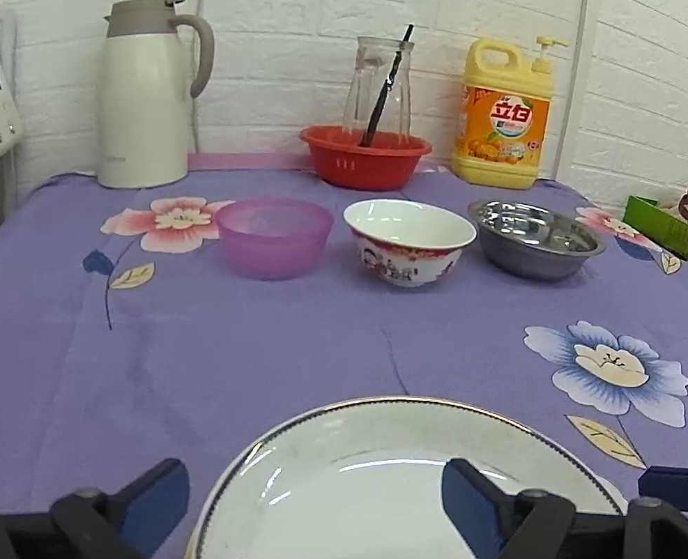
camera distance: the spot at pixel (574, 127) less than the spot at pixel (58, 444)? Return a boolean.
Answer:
false
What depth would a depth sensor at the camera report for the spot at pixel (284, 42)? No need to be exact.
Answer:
29 inches
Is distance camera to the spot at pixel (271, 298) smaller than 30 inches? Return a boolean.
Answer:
true
